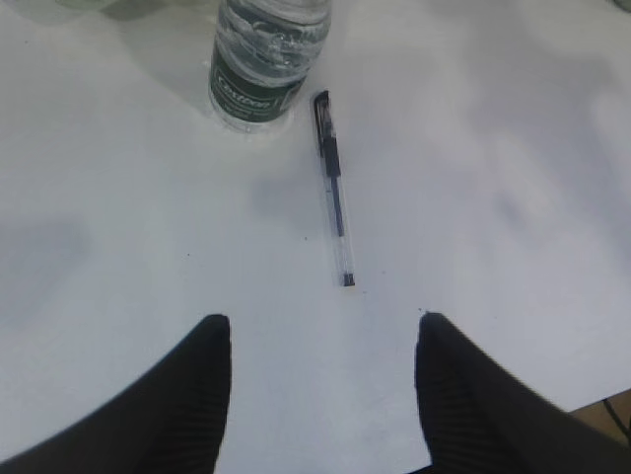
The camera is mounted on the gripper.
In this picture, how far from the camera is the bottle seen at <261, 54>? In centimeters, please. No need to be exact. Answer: 26 cm
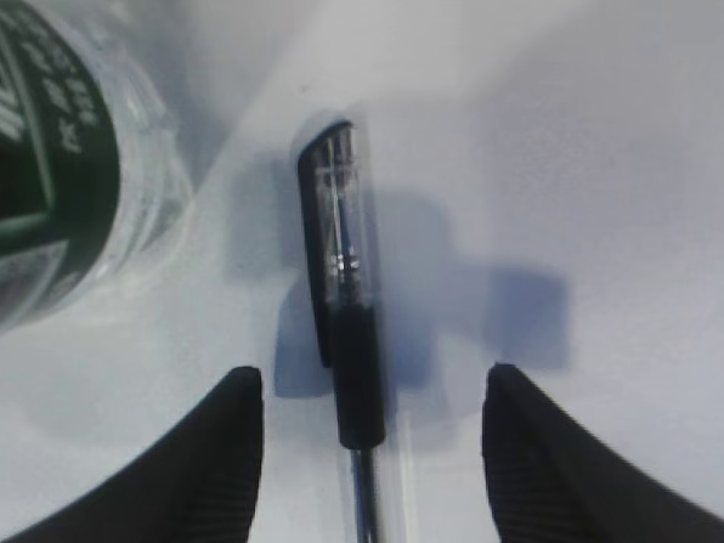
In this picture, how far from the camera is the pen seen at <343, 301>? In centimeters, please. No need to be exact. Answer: 12 cm
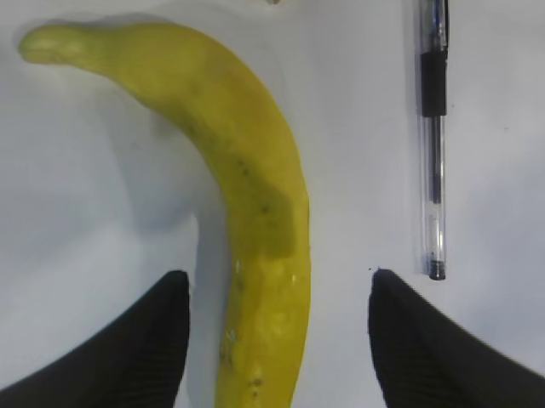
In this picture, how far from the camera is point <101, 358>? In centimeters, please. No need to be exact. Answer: 8 cm
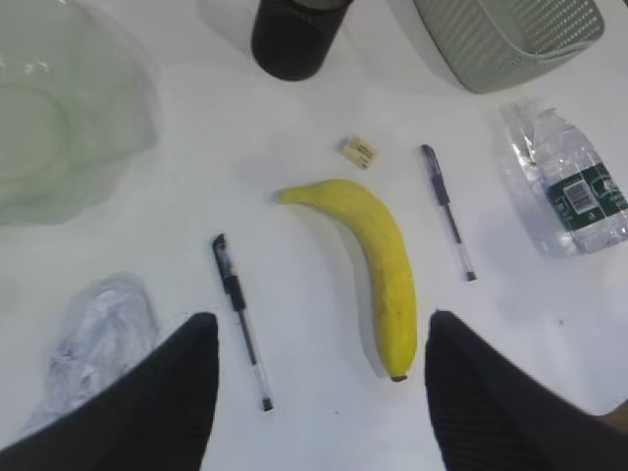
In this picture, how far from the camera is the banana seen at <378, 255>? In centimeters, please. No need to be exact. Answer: 43 cm
